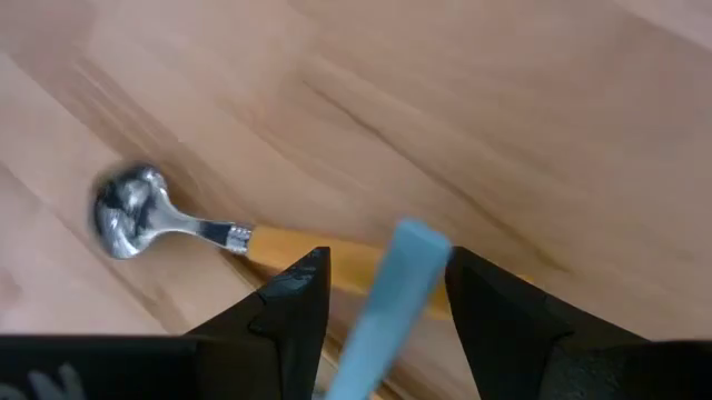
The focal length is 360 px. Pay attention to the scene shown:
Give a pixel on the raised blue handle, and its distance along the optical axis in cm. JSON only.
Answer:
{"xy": [396, 290], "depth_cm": 9.9}

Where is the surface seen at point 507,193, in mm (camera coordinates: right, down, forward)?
(42, -3, 102)

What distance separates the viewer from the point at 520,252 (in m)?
0.10

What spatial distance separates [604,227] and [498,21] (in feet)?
0.21

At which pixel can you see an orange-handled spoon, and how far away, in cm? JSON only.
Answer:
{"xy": [283, 241], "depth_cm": 11.9}

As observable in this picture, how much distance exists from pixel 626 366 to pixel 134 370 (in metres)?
0.06

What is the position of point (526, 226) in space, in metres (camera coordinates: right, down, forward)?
(0.047, 0.006, 0.101)

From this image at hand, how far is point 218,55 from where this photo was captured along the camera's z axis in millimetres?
130

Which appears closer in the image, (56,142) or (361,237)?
(361,237)

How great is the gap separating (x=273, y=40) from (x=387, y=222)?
73mm

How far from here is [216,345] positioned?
0.124 feet

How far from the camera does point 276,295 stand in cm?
7.3

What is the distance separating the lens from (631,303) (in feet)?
0.31

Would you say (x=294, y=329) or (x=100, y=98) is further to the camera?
(x=100, y=98)

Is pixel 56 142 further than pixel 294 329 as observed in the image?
Yes

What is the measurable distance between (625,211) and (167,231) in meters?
0.15

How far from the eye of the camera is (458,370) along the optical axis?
10.8 centimetres

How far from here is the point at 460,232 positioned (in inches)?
4.19

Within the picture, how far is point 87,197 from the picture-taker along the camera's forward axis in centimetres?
15.4
